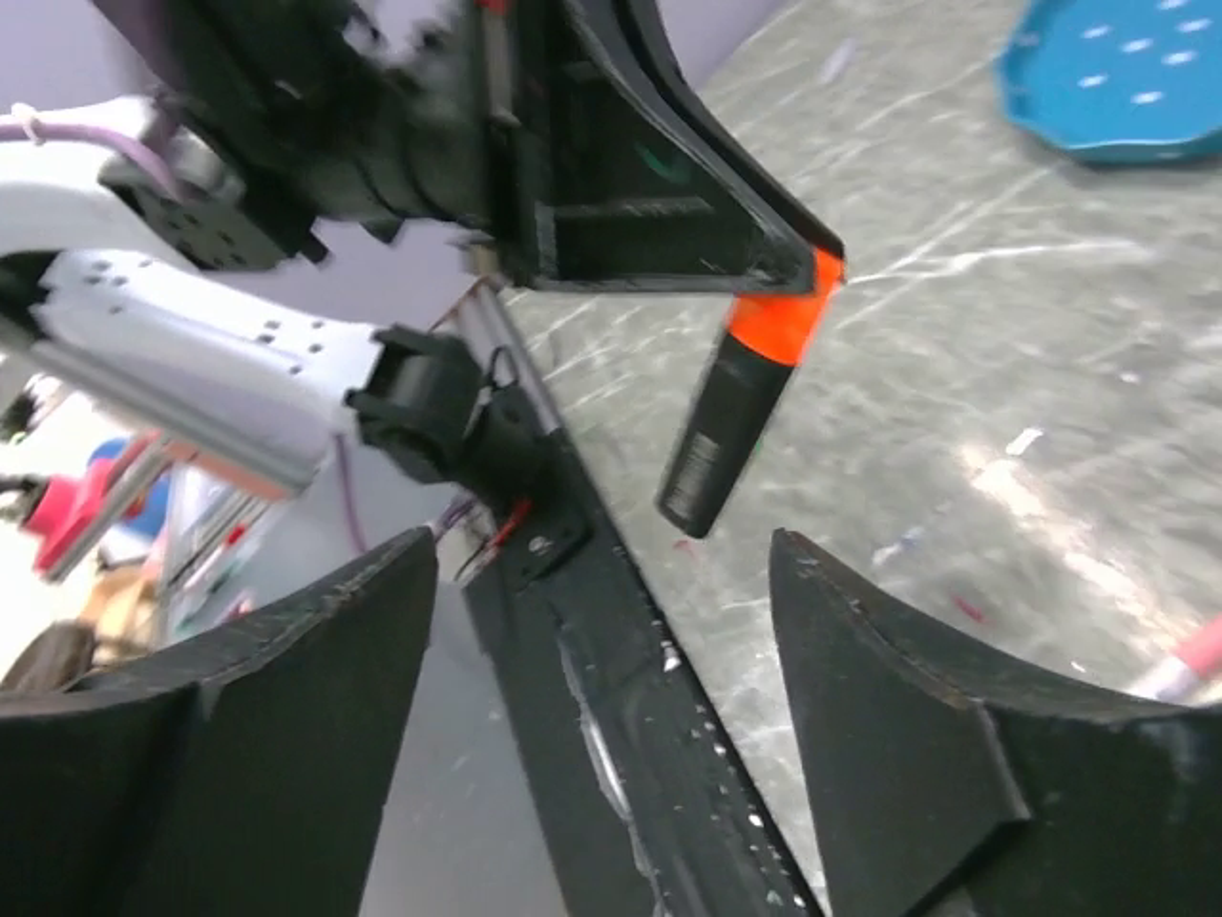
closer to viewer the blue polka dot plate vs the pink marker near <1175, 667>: The pink marker.
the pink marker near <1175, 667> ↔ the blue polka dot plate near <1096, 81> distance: 32.9 cm.
